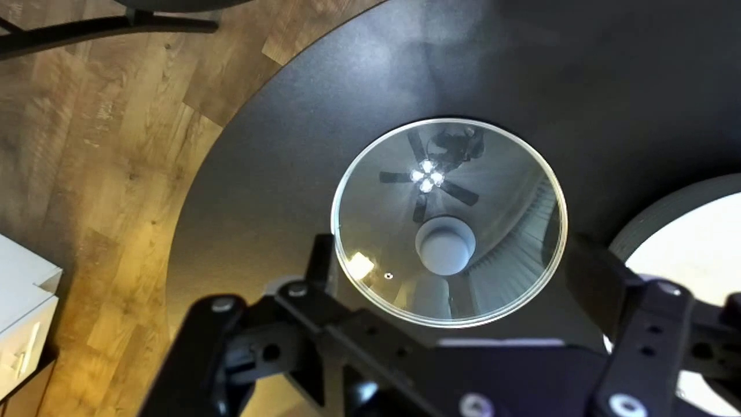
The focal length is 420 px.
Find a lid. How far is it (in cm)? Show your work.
Position in the image: (448, 204)
Endpoints: (331, 222), (566, 222)
Apparent size = 566 - 331 = 235 px
Real size ≈ 27.0 cm
Distance = focal length * real size / apparent size = 420 * 27.0 / 235 = 48.3 cm
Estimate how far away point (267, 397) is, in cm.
67.2
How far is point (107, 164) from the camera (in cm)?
147.5
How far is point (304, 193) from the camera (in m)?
0.515
